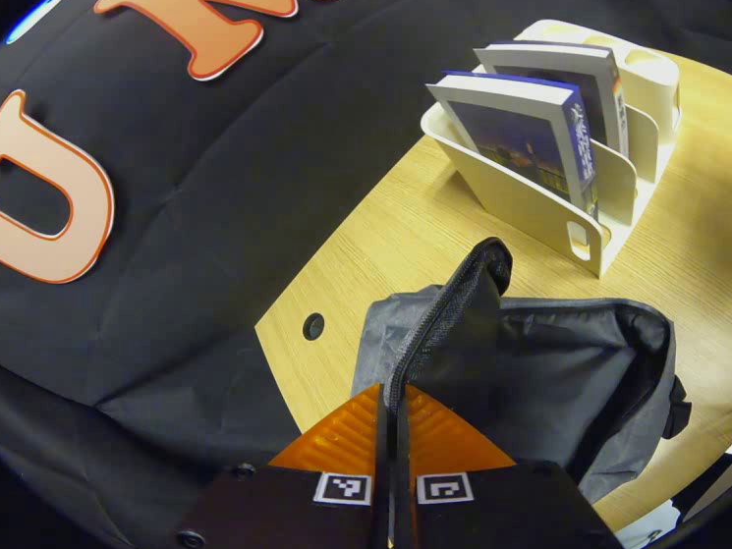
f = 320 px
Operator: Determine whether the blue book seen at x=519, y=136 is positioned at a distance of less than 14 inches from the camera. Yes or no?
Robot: Yes
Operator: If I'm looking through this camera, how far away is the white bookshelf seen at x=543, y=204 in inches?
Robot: 10.8 inches
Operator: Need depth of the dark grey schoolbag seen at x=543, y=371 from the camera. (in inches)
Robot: 11.7 inches
